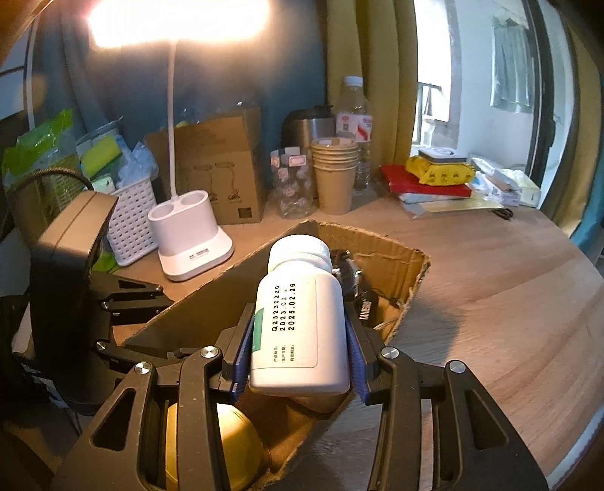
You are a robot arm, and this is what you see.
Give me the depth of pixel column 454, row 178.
35.3 cm
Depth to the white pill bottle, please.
8.6 cm
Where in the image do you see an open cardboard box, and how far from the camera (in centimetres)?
column 392, row 245, 19.2 cm
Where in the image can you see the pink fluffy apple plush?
no pink fluffy apple plush in this image
